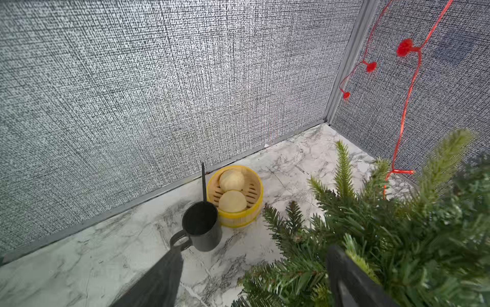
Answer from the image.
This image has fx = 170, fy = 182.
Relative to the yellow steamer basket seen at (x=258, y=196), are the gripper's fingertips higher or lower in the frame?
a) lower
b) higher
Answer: a)
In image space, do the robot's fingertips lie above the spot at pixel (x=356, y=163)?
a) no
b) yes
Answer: a)
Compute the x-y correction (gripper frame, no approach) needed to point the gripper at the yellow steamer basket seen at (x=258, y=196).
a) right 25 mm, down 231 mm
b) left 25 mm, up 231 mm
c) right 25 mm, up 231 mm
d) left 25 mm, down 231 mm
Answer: a)
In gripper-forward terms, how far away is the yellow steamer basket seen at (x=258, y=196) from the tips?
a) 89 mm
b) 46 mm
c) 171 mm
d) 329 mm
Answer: d)
